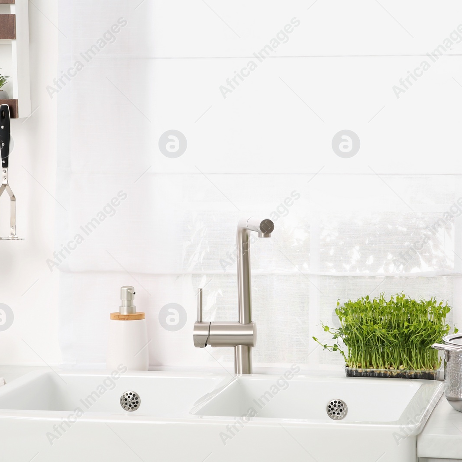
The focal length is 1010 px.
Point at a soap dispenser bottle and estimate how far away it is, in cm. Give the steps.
Location: (127, 335)
Edges: (127, 285), (128, 370)
Apparent size = √((128 − 127)² + (370 − 285)²) = 85 px
Actual size ≈ 17.8 cm
Distance = focal length × actual size / apparent size = 1010 × 17.8 / 85 = 211.5 cm
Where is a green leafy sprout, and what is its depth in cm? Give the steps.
Location: (390, 332)
Edges: (312, 338), (457, 331)
Apparent size = √((457 − 312)² + (338 − 331)²) = 145 px
Actual size ≈ 29.0 cm
Distance = focal length × actual size / apparent size = 1010 × 29.0 / 145 = 202.0 cm
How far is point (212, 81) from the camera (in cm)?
216.1
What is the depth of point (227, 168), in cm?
215.8
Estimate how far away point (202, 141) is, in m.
2.165
